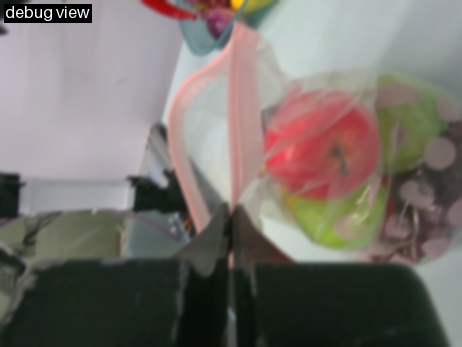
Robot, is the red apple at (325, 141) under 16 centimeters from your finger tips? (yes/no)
yes
